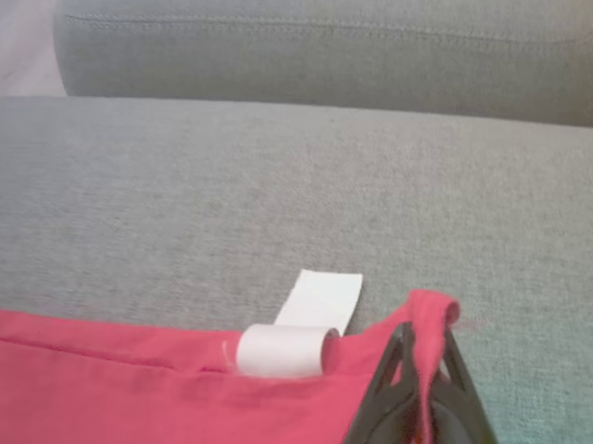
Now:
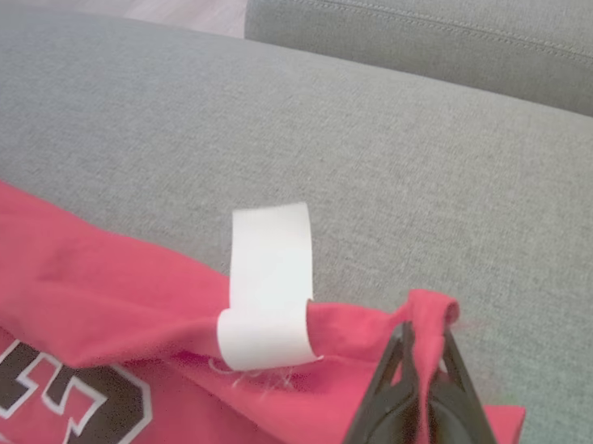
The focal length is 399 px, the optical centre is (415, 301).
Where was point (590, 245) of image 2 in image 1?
[536, 337]
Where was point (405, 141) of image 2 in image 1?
[246, 223]
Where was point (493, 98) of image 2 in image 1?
[369, 123]
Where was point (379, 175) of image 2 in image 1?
[206, 296]
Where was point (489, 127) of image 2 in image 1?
[367, 171]
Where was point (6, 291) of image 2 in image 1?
out of view
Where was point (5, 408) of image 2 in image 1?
out of view
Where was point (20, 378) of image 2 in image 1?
out of view
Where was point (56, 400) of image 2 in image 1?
out of view
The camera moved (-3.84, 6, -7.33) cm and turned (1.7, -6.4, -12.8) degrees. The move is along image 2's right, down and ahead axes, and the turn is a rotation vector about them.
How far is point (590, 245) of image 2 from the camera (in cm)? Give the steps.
Same point in image 1: (536, 337)
Lens distortion: small
Without the rotation = (536, 337) rotated by (-1.7, 6.4, 12.8) degrees = (574, 383)
Shift in y = 383 - 245 = 138 px
Pixels from centre = 383 - 301 = 82 px
Depth = (focal length · move down - pixels from centre · move ahead) / shift = (399 · 6 - 82 · (-7.33)) / 138 = (2394 - (-601.06)) / 138 = 2995.06 / 138 = 21.7 cm
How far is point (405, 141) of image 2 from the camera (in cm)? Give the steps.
Same point in image 1: (246, 223)
Lens distortion: small
Without the rotation = (246, 223) rotated by (-1.7, 6.4, 12.8) degrees = (316, 209)
Shift in x = 316 - 405 = -89 px
Pixels from centre = 316 - 415 = -99 px
Depth = (focal length · move right - pixels from centre · move ahead) / shift = (399 · (-3.84) - (-99) · (-7.33)) / (-89) = (-1532.16 - 725.67) / (-89) = -2257.83 / (-89) = 25.4 cm
